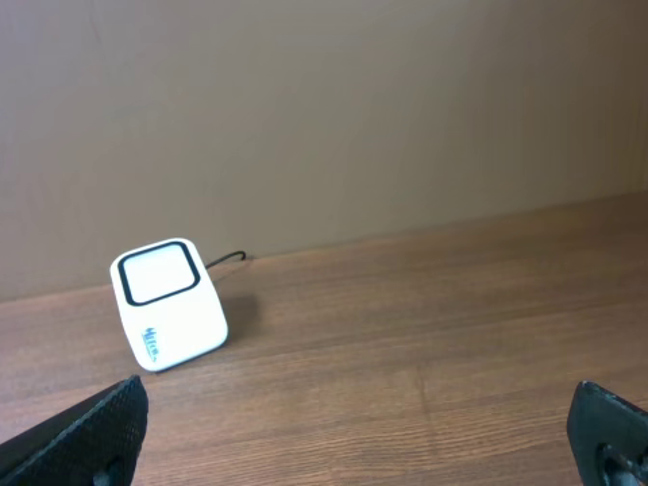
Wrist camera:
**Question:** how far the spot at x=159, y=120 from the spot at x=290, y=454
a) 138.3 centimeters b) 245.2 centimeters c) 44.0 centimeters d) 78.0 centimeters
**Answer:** c

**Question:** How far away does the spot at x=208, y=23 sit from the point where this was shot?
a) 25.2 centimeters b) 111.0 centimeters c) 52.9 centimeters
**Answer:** c

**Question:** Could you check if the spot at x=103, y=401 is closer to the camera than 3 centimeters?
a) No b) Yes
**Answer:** a

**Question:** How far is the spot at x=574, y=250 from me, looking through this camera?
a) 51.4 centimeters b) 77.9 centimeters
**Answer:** a

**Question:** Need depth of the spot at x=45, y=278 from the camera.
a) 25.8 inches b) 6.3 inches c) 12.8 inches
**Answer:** a

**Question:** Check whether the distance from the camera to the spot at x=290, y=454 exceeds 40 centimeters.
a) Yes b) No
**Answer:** b

